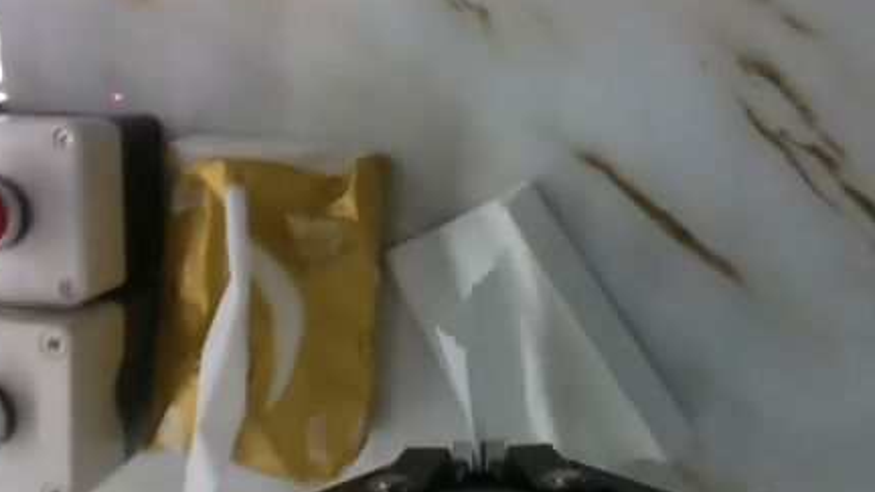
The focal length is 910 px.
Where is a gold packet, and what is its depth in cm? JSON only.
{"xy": [314, 187], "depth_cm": 36.7}
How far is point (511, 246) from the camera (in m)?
0.384
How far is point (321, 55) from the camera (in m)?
0.402
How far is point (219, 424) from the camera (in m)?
0.327
